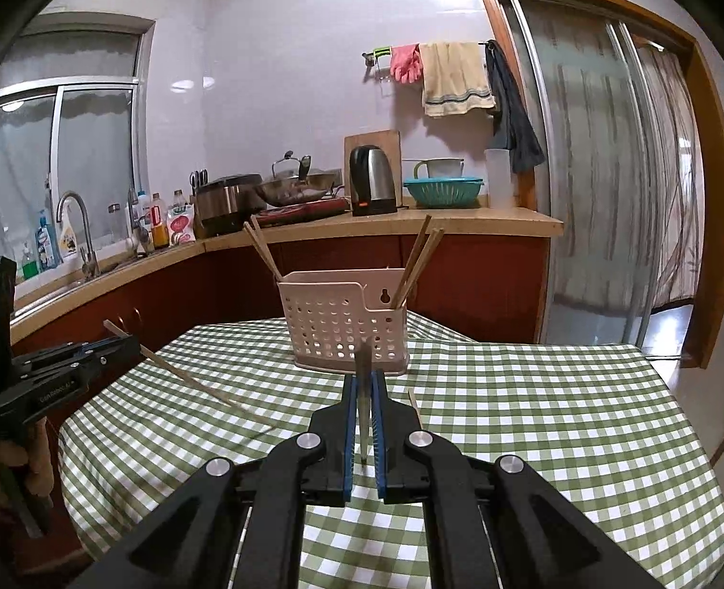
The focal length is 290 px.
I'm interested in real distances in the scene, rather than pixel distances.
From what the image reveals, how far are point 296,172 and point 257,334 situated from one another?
0.624m

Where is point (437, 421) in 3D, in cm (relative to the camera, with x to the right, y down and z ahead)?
(9.1, 15.1, 31.9)

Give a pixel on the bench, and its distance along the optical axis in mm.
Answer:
(551, 418), 281 mm

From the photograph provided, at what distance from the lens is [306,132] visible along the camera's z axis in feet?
4.185

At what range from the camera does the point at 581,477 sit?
0.621 feet

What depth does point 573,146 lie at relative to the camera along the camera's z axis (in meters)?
1.072

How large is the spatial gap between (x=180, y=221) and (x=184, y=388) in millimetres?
1005

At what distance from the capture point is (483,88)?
86.1 cm

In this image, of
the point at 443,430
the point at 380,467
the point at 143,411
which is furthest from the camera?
the point at 143,411

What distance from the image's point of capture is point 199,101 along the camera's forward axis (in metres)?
1.370

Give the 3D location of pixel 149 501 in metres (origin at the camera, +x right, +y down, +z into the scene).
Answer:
(-0.241, 0.228, 0.200)

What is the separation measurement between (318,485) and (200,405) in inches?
16.31

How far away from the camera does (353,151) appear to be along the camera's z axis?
2.725ft

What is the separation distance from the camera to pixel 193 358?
0.523 m

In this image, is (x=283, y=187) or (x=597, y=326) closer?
(x=283, y=187)

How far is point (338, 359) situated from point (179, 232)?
1.105 m

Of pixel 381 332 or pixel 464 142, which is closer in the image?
pixel 381 332

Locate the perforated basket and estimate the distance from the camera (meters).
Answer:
[346, 323], 0.408 meters

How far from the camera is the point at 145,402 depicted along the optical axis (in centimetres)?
38.3
